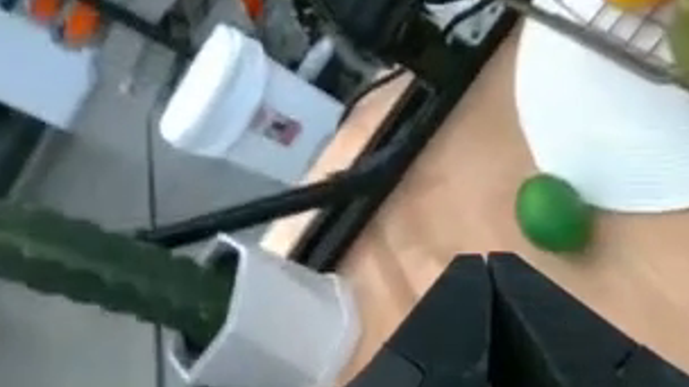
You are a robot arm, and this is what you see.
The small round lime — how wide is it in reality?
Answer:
5.3 cm
